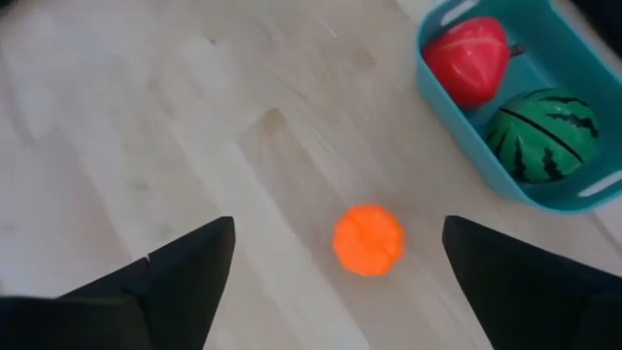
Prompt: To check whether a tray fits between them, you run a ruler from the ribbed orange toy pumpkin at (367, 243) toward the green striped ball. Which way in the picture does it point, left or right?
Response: right

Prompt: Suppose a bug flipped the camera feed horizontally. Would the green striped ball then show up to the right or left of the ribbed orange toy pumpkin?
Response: left

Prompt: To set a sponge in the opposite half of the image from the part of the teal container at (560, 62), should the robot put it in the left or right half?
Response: left

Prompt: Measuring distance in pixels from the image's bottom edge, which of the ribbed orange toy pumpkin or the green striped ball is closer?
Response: the ribbed orange toy pumpkin

